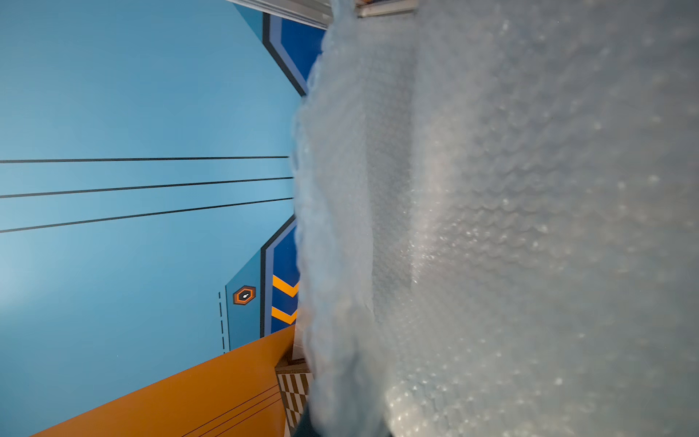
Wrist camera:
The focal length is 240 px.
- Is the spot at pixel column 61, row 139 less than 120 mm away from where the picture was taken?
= No.
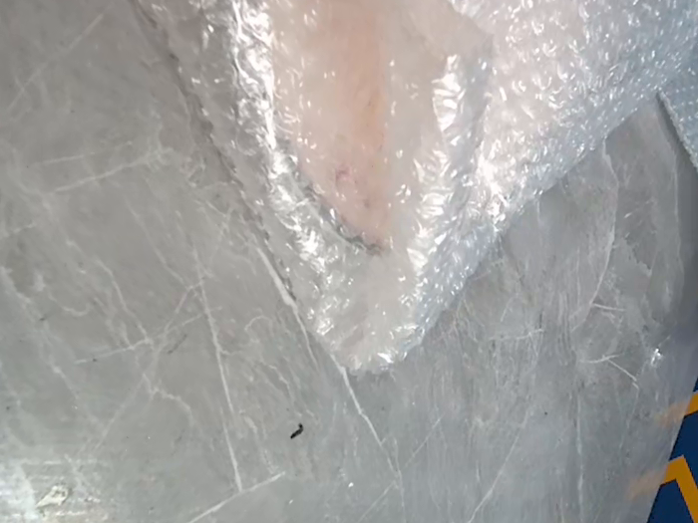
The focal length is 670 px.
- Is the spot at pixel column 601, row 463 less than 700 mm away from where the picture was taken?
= Yes.
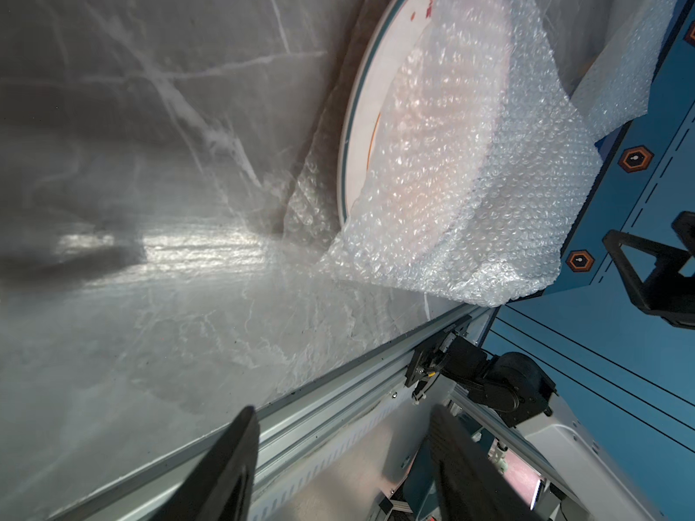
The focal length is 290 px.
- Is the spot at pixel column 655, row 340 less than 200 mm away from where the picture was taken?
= No.
